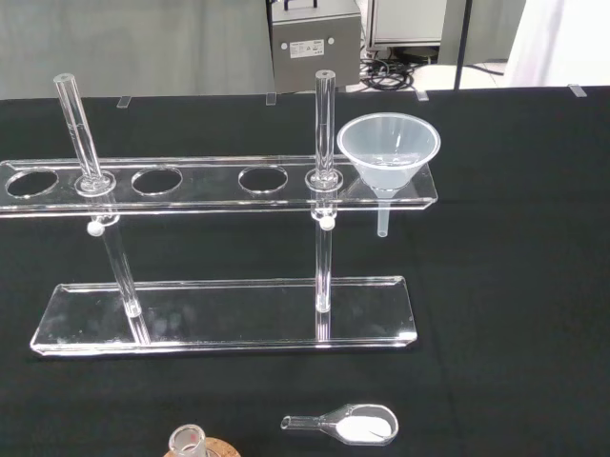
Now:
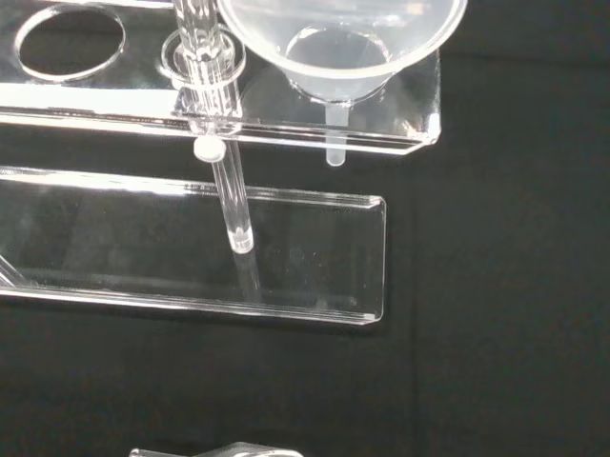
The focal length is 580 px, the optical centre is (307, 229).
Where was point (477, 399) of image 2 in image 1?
[483, 376]
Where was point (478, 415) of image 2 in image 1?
[486, 384]
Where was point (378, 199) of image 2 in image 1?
[400, 277]
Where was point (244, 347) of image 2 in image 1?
[335, 362]
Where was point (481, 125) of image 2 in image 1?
[453, 235]
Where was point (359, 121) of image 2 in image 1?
[399, 196]
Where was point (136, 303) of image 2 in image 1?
[264, 345]
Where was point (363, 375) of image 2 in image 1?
[411, 370]
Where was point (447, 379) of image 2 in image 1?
[463, 367]
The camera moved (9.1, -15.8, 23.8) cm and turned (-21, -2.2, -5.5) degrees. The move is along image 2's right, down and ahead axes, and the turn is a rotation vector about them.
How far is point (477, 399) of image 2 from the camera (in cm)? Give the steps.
Match in image 1: (483, 376)
Lens distortion: small
With the camera's turn undone = (483, 376) rotated by (21, 2.2, 5.5) degrees = (498, 178)
Shift in y = 178 - 399 = -221 px
Pixels from centre = 178 - 229 = -51 px
Depth = (focal length * move down - pixels from centre * move ahead) / shift = (580 * (-15.8) - (-51) * 23.8) / (-221) = (-9164 - (-1213.8)) / (-221) = -7950.2 / (-221) = 36.0 cm
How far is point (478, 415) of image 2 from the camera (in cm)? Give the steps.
Match in image 1: (486, 384)
Lens distortion: small
With the camera's turn undone = (486, 384) rotated by (21, 2.2, 5.5) degrees = (499, 186)
Shift in y = 186 - 415 = -229 px
Pixels from centre = 186 - 229 = -43 px
Depth = (focal length * move down - pixels from centre * move ahead) / shift = (580 * (-15.8) - (-43) * 23.8) / (-229) = (-9164 - (-1023.4)) / (-229) = -8140.6 / (-229) = 35.5 cm
